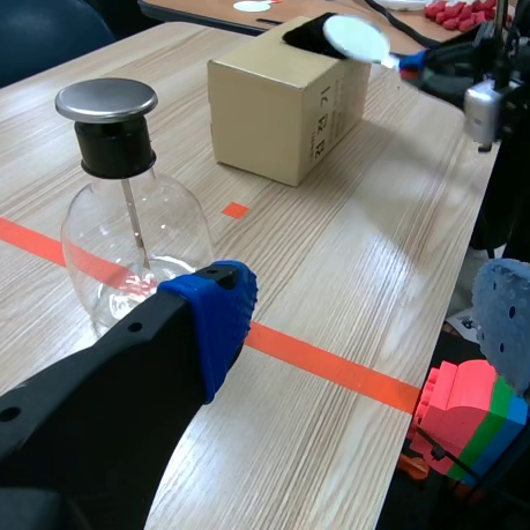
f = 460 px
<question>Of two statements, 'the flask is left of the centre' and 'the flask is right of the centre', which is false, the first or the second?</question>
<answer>the second</answer>
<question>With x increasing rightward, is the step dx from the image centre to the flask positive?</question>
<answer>no</answer>
